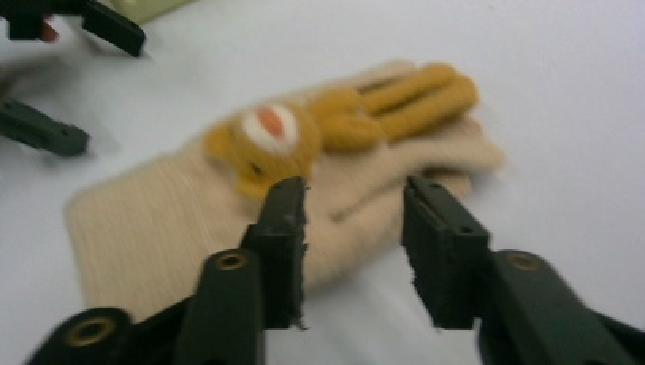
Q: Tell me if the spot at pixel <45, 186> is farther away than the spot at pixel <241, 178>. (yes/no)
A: Yes.
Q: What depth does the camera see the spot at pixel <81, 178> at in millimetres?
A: 202
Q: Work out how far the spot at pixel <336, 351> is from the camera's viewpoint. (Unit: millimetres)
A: 140
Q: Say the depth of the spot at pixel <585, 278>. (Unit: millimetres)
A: 146
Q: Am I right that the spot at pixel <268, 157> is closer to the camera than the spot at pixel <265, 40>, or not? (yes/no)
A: Yes.
